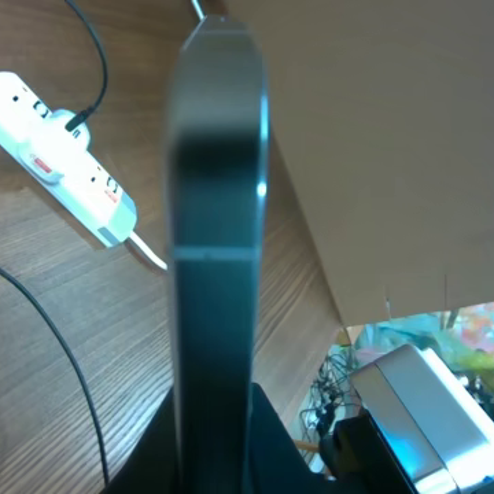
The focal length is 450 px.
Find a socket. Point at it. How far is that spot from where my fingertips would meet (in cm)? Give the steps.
Where the fingertips would meet: pixel (215, 405), depth: about 9.5 cm
Socket: pixel (51, 151), depth: about 41.1 cm
Ahead = object depth - fingertip depth = 41.1 - 9.5 = 31.6 cm
Right of the fingertips: about -15.5 cm
Down from the fingertips: about -12.3 cm
Total distance = sqrt(ahead^2 + right^2 + down^2) = sqrt(31.6^2 + (-15.5)^2 + (-12.3)^2) = 37.3 cm
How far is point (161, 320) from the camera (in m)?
0.55
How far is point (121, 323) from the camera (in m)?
0.50
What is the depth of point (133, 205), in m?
0.52
